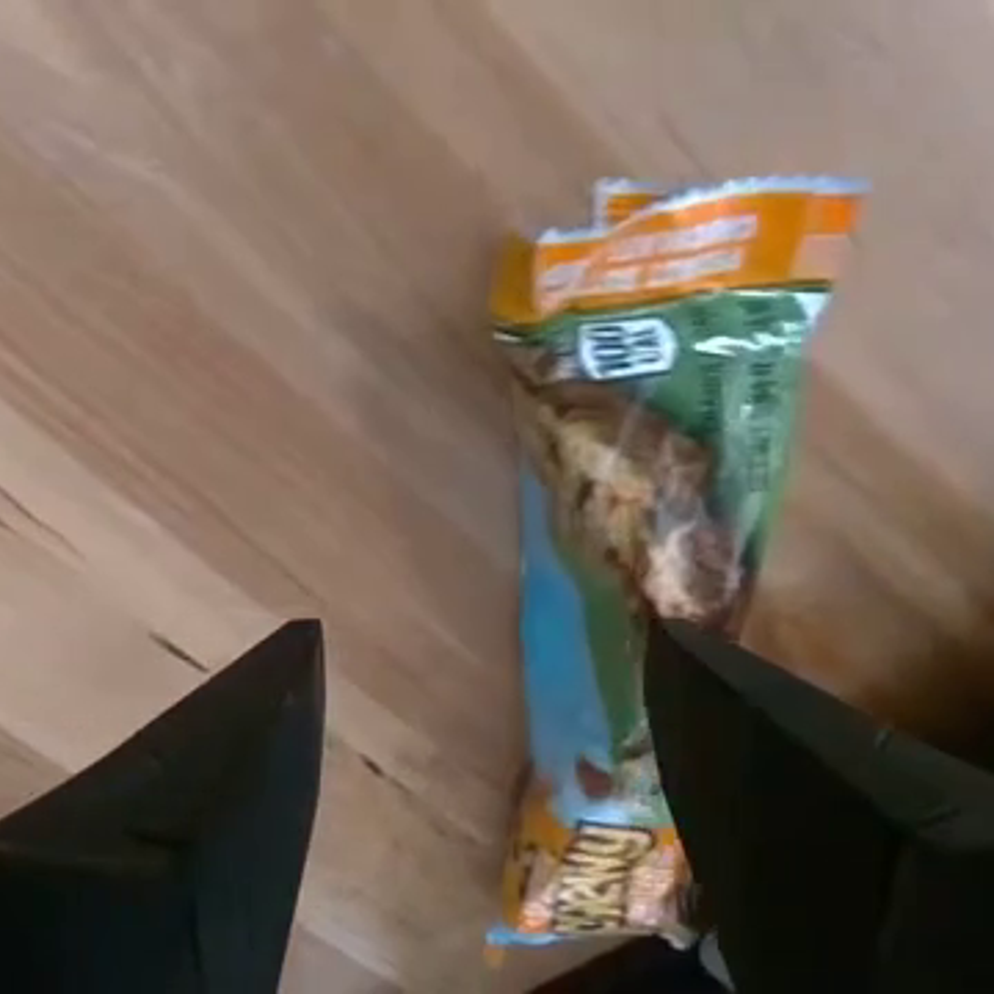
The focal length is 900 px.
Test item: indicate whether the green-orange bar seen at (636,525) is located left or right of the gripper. Right.
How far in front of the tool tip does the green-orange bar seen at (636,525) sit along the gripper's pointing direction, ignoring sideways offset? About 0.9 cm.
